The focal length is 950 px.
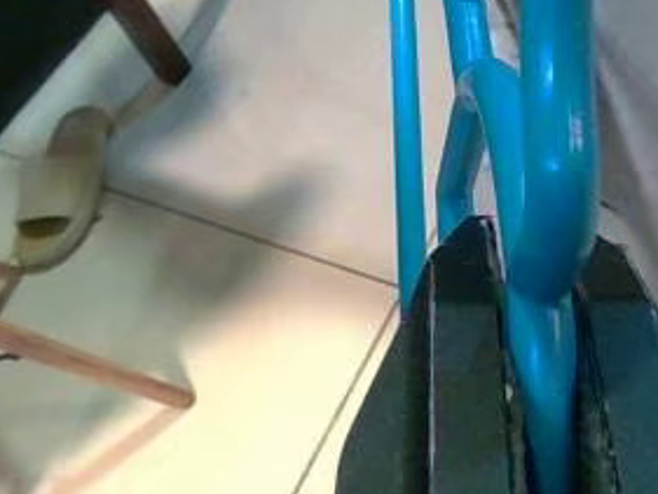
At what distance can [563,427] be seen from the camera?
73mm

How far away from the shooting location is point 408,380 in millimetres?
77

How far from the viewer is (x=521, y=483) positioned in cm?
6.8

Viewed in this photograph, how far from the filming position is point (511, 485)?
2.67 inches

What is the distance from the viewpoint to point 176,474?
102.2 cm

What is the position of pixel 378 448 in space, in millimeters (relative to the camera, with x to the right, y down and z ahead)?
(4, 15, 74)

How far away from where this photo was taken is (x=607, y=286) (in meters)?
0.079

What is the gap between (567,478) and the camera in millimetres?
73

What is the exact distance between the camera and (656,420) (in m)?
0.069

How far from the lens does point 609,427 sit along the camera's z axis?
0.226ft
